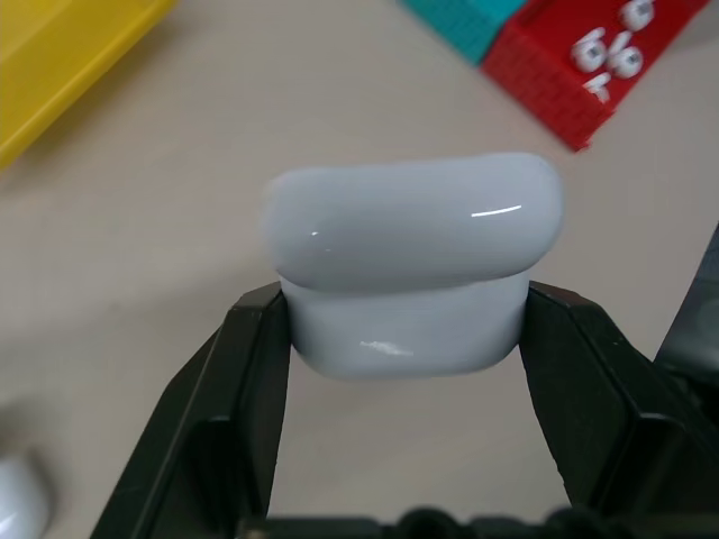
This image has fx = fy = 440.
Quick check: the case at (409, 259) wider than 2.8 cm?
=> Yes
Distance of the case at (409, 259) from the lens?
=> 2.9 in
